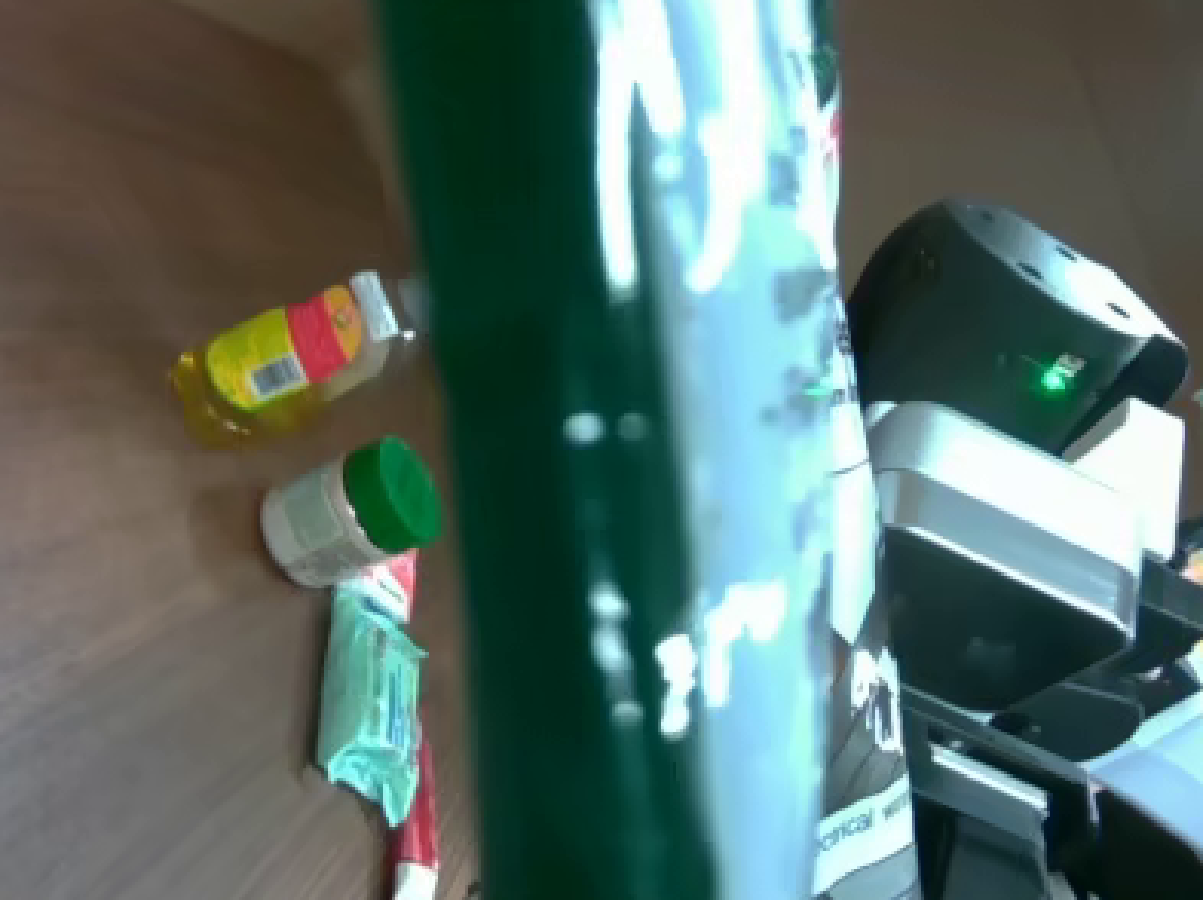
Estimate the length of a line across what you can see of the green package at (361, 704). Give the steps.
Actual size ~ 5.5 cm
Endpoints: (323, 701), (415, 709)
Apparent size = sqrt((415 - 323)**2 + (709 - 701)**2) = 92 px
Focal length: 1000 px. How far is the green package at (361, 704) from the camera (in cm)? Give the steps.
Distance from the camera = focal length * actual size / apparent size = 1000 * 5.5 / 92 = 59.8 cm
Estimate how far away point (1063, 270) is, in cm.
20.6
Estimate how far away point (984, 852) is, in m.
0.188
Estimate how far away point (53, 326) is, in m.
0.456
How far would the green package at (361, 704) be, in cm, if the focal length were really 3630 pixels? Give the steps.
Distance from the camera = focal length * actual size / apparent size = 3630 * 5.5 / 92 = 217.0 cm
